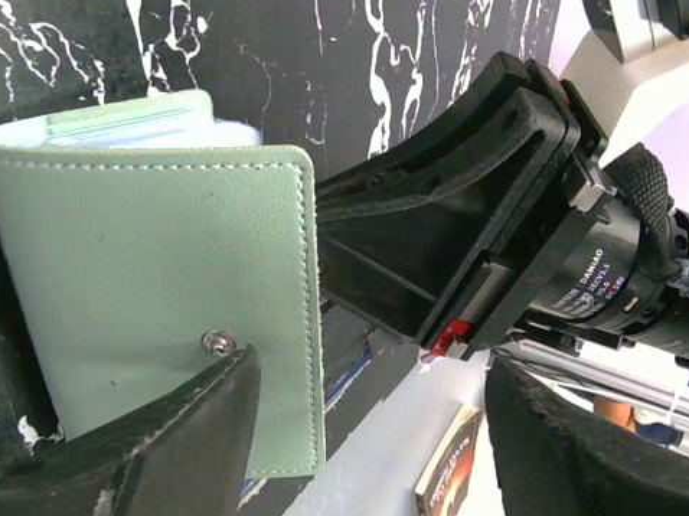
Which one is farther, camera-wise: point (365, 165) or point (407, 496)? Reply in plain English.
Of point (365, 165) and point (407, 496), the one sitting further away is point (407, 496).
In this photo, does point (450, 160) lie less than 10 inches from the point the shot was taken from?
Yes
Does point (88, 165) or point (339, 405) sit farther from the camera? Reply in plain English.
Of point (88, 165) and point (339, 405), the one sitting further away is point (339, 405).
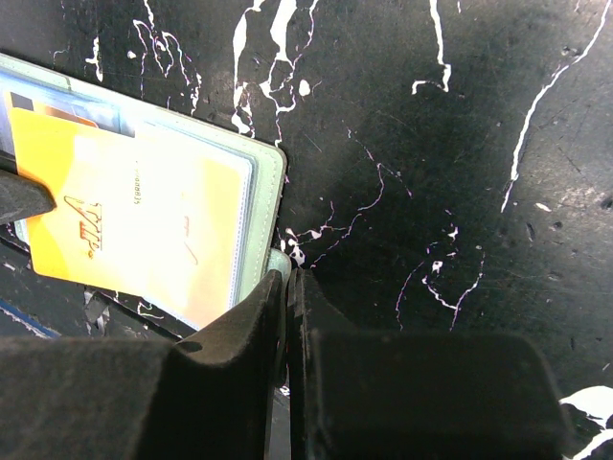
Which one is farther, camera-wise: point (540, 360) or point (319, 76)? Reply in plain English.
Of point (540, 360) and point (319, 76), the one sitting further away is point (319, 76).
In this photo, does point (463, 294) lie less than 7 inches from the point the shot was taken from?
Yes
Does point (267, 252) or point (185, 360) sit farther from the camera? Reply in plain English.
Of point (267, 252) and point (185, 360), the one sitting further away is point (267, 252).
